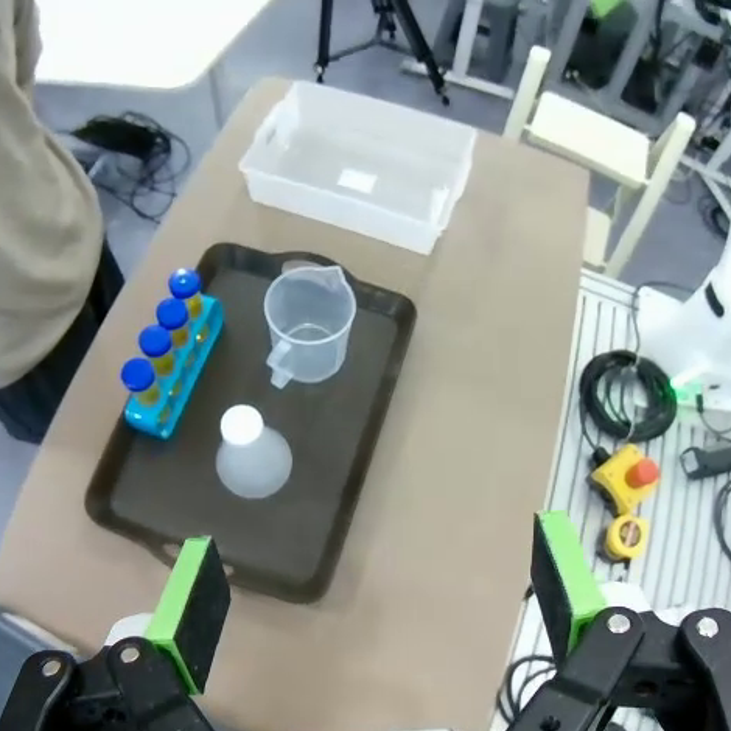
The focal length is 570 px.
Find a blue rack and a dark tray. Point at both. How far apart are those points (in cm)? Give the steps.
Blue rack: at (157, 419), depth ≈ 60.2 cm
Dark tray: at (157, 493), depth ≈ 61.8 cm
Difference in the image plane ≈ 8.7 cm
Depth difference = 61.8 − 60.2 = 1.6 cm
Distance = √(difference in the image plane² + depth difference²) = √(8.7² + 1.6²) = 8.8 cm
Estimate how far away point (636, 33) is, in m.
1.776
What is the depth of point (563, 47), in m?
1.818
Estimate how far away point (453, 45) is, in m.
2.294
